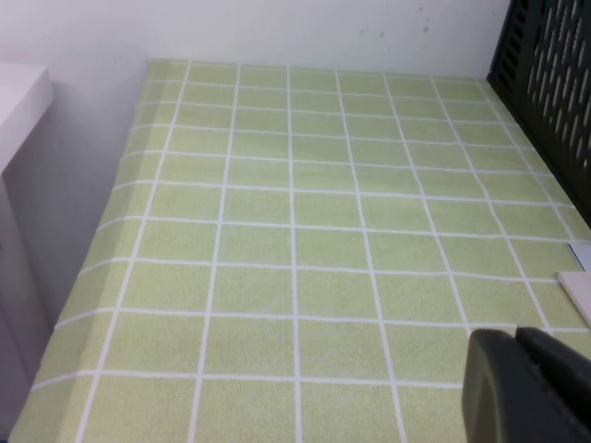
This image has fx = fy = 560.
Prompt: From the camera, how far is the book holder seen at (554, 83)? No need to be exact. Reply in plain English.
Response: From the lens, the book holder seen at (554, 83) is about 475 mm away.

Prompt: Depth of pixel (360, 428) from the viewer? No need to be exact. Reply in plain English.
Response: From the lens, pixel (360, 428) is about 275 mm away.

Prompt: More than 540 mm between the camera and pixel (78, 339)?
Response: No.

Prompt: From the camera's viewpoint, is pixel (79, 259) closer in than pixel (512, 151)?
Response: No.

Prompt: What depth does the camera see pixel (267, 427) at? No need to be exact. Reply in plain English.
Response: The range from the camera to pixel (267, 427) is 271 mm.

